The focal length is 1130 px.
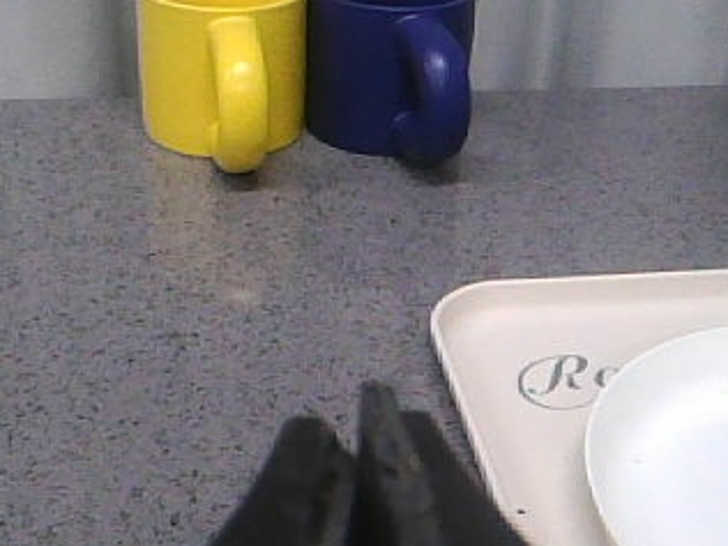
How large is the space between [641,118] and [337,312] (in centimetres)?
27.5

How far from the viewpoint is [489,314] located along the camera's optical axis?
455mm

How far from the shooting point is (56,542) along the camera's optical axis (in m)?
0.34

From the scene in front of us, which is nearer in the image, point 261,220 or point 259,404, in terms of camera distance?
point 259,404

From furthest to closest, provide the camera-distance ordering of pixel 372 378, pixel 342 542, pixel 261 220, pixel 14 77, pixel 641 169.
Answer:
pixel 14 77 → pixel 641 169 → pixel 261 220 → pixel 372 378 → pixel 342 542

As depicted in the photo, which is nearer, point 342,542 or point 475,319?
point 342,542

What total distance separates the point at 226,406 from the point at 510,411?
0.10 m

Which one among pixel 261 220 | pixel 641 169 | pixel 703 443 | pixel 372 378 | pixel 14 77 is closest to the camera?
pixel 703 443

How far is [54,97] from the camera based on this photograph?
2.120 ft

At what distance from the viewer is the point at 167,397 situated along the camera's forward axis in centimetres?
40.4

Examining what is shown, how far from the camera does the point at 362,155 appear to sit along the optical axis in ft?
1.94

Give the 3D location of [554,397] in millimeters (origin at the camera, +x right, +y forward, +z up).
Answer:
(69, 412, -45)

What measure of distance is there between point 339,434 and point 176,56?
25.0 cm

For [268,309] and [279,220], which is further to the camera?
[279,220]

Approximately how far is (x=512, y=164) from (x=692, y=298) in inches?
5.78

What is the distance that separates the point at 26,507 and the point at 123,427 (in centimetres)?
4.7

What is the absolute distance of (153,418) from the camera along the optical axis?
0.39 m

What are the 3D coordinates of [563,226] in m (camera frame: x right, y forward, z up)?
(0.093, 0.528, 0.022)

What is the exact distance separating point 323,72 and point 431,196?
9.2 centimetres

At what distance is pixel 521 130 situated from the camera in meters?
0.63

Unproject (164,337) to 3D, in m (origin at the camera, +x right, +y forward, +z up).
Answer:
(-0.077, 0.438, -0.025)

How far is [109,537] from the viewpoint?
13.52 inches

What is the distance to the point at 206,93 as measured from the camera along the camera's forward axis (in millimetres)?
556
